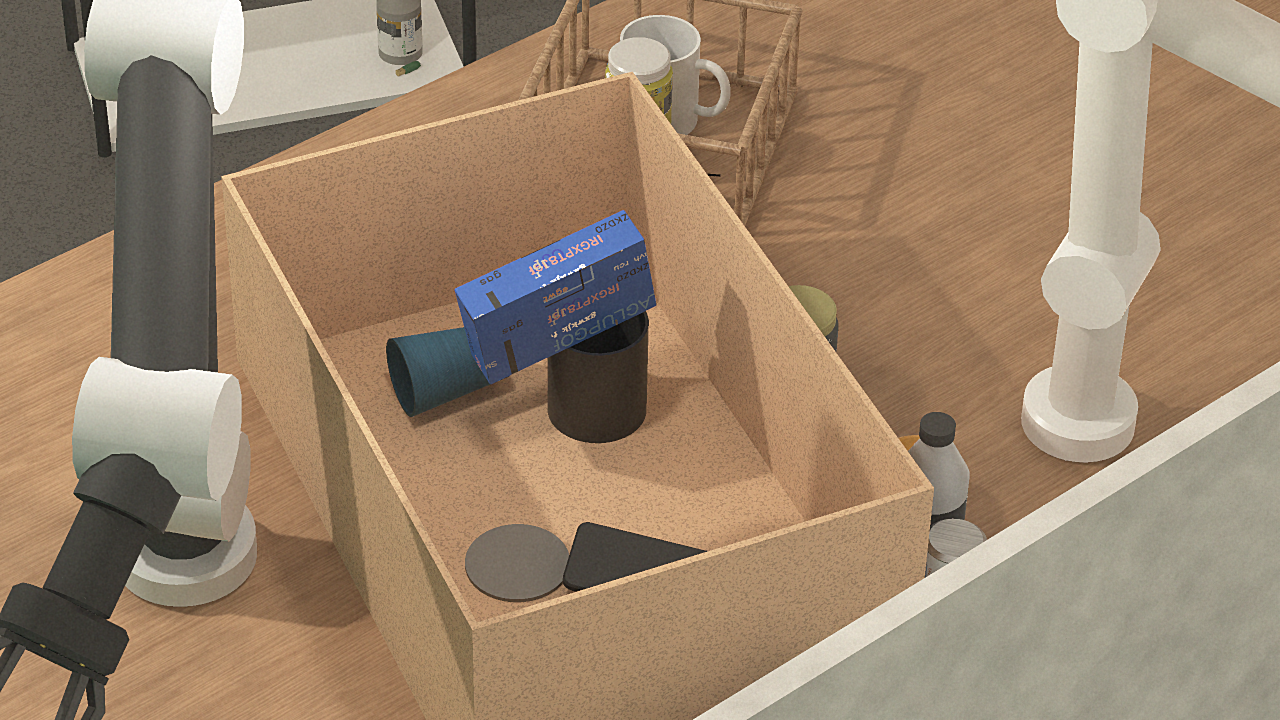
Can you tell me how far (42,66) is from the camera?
4.723 metres

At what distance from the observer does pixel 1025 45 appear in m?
3.470

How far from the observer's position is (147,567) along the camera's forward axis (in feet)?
9.294

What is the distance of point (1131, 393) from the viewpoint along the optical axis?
3.019 m

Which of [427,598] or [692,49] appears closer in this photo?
[427,598]

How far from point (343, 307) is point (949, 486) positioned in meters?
0.642

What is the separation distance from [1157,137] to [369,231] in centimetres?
84.4

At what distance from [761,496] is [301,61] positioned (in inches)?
76.27

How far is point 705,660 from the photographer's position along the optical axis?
267.5 cm

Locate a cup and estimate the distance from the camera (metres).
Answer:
[432,369], 2.983 metres

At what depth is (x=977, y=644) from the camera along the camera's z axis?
2.118 m

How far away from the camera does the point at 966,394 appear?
306.6 cm

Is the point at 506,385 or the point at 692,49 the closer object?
the point at 506,385

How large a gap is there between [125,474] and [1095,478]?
28.54 inches

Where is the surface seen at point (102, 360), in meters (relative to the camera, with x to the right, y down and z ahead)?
(-0.399, 0.000, 2.452)

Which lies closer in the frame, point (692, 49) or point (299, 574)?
point (299, 574)

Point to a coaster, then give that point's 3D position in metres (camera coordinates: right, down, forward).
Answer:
(516, 563), at (-0.108, 0.178, 2.883)

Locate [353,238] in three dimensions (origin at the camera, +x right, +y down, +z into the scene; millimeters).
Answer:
(-264, -112, 3040)

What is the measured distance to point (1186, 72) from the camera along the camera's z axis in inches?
135.42
